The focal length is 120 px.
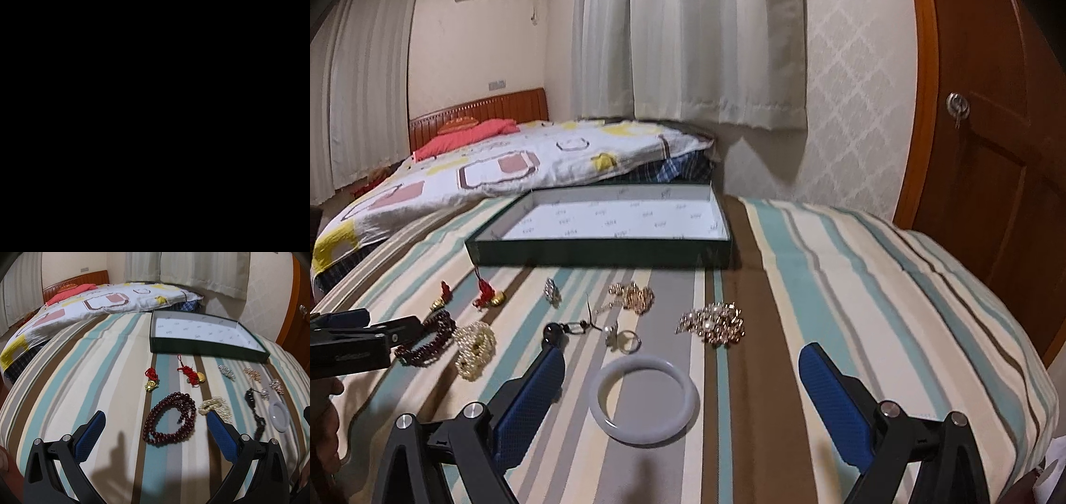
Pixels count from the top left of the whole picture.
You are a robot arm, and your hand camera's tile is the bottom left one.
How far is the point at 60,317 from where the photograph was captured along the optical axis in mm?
377

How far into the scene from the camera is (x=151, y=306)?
632mm

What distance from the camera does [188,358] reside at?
0.228m

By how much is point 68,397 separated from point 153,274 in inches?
54.41

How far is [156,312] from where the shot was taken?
14.16 inches

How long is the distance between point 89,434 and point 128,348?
20.0 centimetres

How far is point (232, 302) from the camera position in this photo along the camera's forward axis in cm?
66.3

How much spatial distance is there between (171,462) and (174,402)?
0.076m

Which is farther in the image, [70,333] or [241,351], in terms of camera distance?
[70,333]

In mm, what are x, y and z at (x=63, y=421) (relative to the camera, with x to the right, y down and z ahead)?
(-130, 61, 128)

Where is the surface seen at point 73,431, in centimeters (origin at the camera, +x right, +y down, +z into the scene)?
(-10.6, 6.9, 12.2)

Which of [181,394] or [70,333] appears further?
[70,333]

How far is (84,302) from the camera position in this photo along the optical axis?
1.642ft

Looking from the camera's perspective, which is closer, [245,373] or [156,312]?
[245,373]

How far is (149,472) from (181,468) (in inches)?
1.31

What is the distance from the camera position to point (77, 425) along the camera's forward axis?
0.128 m

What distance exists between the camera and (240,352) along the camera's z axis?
0.223 m
